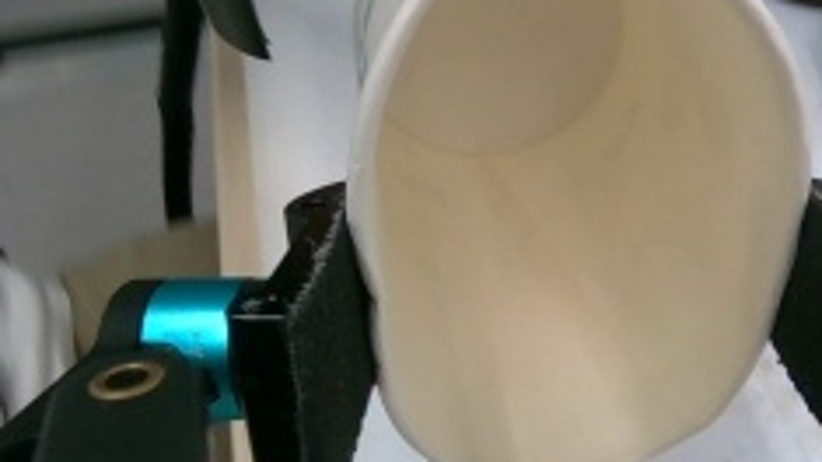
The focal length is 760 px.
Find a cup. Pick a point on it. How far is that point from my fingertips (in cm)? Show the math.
Where the fingertips would meet: at (576, 320), depth ≈ 11.2 cm
Cup: at (575, 169), depth ≈ 13.9 cm
Forward = object depth - fingertip depth = 13.9 - 11.2 = 2.7 cm
Right of the fingertips ≈ 0.2 cm
Down from the fingertips ≈ -2.6 cm
Total distance = √(forward² + right² + down²) = √(2.7² + 0.2² + (-2.6)²) = 3.8 cm
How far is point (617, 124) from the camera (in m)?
0.13
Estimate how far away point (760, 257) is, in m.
0.10
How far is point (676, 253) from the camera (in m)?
0.11
